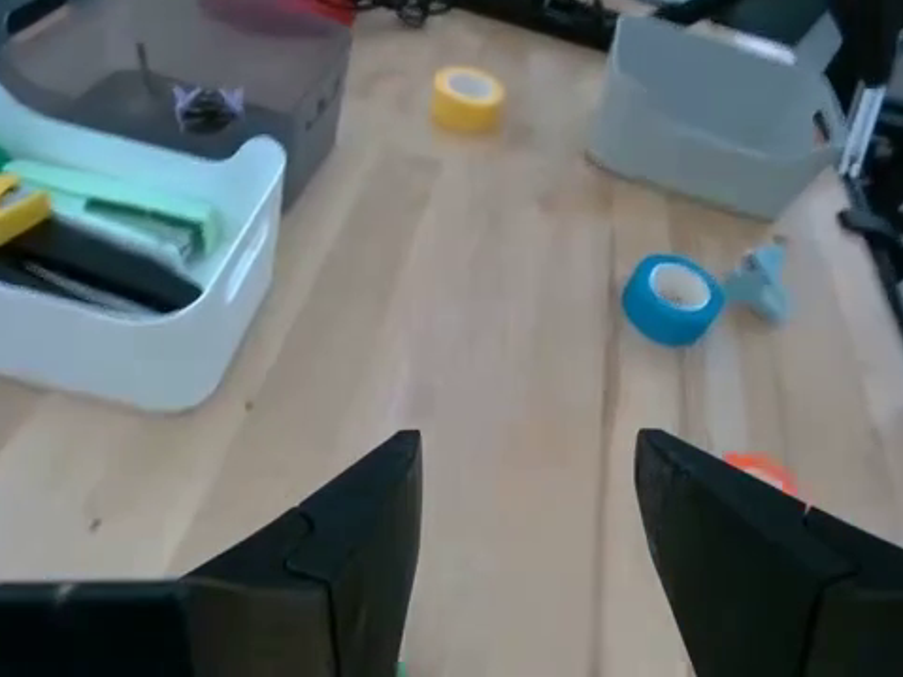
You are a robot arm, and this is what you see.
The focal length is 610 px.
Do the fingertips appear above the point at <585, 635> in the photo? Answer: Yes
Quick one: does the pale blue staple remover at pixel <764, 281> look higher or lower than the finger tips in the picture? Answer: Higher
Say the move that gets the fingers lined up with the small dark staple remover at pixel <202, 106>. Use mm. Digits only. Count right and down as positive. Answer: -204, -67
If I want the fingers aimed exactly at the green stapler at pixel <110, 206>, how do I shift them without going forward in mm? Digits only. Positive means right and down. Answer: -214, -12
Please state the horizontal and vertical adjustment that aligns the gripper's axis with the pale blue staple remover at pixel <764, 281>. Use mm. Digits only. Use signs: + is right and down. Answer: 200, 53
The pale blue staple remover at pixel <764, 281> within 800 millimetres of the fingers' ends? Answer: Yes
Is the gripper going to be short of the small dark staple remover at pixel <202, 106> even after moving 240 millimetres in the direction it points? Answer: Yes
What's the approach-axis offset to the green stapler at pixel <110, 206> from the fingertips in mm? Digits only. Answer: 249
